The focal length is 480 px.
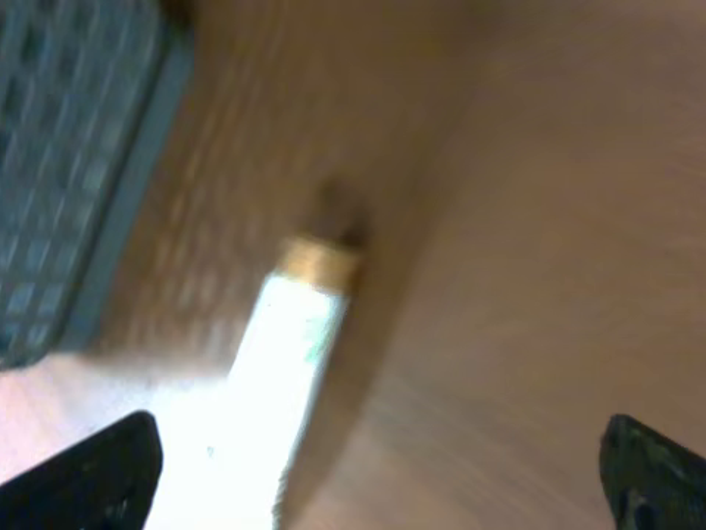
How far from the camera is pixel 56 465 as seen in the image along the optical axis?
0.235 feet

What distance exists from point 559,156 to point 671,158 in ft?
0.174

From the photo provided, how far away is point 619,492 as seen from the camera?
8.5cm

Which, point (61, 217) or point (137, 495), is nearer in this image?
point (137, 495)

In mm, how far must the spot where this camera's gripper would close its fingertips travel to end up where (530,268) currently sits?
187

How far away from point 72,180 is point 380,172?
0.276 m

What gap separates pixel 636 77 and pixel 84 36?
39.1 cm

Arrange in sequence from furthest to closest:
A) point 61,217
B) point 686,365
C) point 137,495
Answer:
1. point 61,217
2. point 686,365
3. point 137,495

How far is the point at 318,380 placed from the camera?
31.7cm

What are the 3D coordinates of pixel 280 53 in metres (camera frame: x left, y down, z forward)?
(0.057, -0.167, 0.378)

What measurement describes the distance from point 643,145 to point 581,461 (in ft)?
0.530

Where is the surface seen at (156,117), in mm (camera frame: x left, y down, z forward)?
(180, -136, 447)

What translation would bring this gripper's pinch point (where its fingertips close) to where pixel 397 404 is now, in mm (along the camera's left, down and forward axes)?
(-22, 49, 191)

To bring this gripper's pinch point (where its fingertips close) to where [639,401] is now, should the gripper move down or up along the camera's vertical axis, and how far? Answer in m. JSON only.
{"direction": "down", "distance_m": 0.031}

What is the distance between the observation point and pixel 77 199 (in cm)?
42.5

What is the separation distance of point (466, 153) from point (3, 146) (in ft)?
1.124

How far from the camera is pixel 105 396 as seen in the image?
43.5cm

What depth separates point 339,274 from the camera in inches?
12.10

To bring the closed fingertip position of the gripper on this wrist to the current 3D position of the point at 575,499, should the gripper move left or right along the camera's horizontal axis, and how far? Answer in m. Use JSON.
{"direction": "right", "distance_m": 0.105}

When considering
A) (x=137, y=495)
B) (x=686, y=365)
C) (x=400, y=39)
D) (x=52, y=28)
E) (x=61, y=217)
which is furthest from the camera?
(x=61, y=217)

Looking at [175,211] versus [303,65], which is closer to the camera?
[303,65]

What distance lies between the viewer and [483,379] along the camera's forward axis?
26.0 cm

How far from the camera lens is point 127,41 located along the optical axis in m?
0.404

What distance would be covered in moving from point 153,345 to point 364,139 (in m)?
0.246

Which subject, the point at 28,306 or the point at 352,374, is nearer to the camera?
the point at 352,374

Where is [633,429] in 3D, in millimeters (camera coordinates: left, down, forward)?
(-50, 29, 82)

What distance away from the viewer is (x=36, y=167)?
391 millimetres
